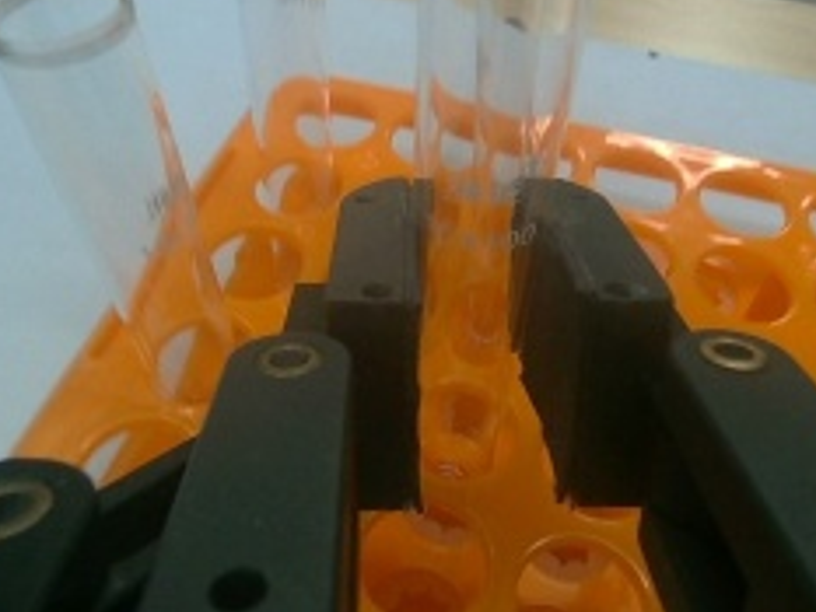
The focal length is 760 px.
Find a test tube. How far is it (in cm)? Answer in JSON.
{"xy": [285, 103], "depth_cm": 14.9}
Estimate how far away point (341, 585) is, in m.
0.050
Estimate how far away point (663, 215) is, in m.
0.156
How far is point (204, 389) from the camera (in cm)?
12.3
